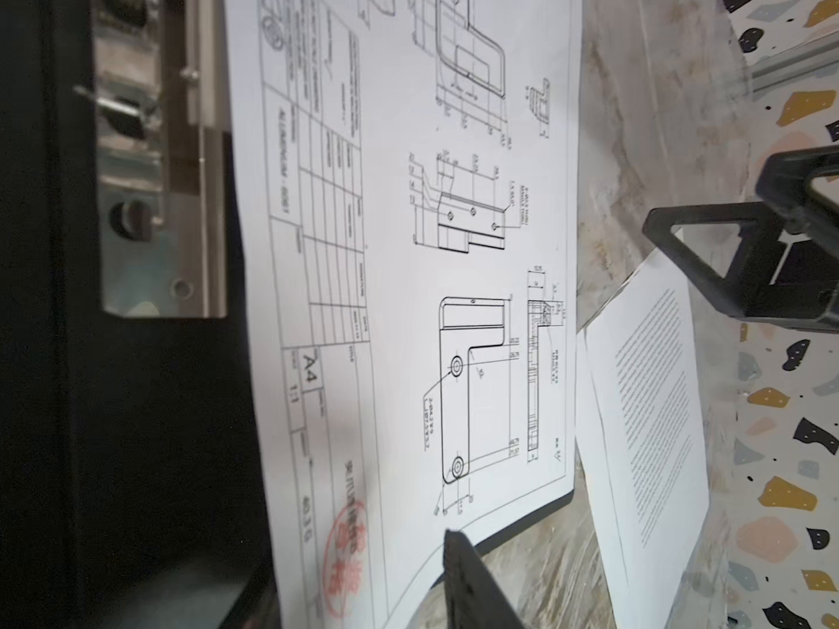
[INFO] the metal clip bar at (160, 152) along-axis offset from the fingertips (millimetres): 36
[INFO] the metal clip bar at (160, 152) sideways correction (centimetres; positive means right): -4.7
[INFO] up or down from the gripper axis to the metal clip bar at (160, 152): up
